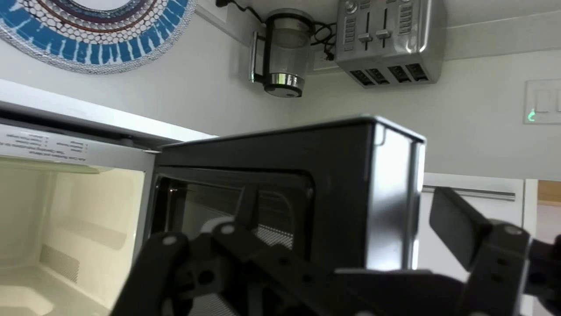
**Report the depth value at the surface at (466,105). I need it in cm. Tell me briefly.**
The camera is separated from the surface at (466,105) by 102.2 cm.

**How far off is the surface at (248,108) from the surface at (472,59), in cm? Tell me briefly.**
The 3D distance between the surface at (472,59) and the surface at (248,108) comes to 75.3 cm.

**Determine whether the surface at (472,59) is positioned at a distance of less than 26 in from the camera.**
no

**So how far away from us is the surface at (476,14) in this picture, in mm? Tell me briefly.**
From the lens, the surface at (476,14) is about 985 mm away.

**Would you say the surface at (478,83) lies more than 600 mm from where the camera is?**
yes

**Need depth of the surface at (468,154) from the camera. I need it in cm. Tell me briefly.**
The surface at (468,154) appears at a camera distance of 100.3 cm.

